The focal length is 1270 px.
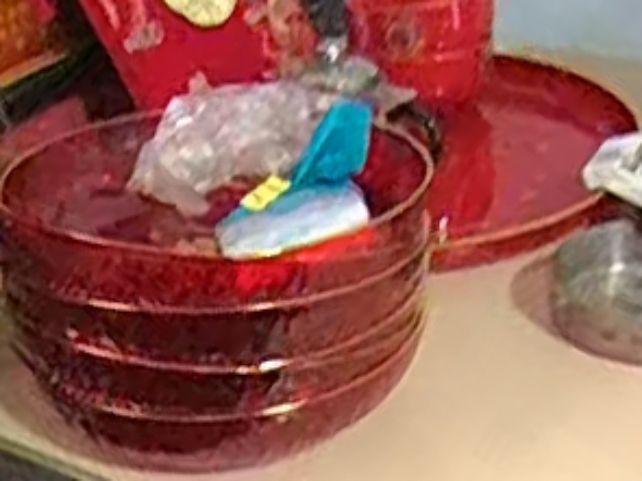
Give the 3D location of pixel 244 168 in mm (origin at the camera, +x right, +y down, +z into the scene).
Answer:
(-39, -37, 656)

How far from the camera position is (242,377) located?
0.543 metres

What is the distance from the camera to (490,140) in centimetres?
92.0

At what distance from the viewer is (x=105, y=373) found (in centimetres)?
55.3

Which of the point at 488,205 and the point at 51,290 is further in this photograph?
the point at 488,205

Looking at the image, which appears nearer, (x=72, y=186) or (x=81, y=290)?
(x=81, y=290)

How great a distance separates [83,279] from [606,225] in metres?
0.318

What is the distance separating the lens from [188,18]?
2.770ft

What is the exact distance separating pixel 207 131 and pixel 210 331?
14.6 centimetres

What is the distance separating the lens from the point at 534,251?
74.6 cm

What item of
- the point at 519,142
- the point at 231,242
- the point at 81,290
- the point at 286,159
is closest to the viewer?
the point at 81,290

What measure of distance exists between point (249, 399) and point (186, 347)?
0.038 metres

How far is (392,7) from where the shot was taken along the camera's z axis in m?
0.893

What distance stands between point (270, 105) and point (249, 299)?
0.143 m

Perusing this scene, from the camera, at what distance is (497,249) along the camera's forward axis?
748mm

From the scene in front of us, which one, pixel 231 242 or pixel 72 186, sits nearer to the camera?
pixel 231 242

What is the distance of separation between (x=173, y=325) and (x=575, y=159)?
0.439 m

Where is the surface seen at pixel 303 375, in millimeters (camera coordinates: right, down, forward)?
(-8, 59, 555)

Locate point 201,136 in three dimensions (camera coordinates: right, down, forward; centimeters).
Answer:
(-6.1, -5.3, 64.4)

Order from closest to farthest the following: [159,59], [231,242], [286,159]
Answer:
[231,242], [286,159], [159,59]

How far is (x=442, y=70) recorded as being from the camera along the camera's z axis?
88.4cm

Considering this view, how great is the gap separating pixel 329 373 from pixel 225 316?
61mm

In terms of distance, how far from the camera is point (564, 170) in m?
0.896
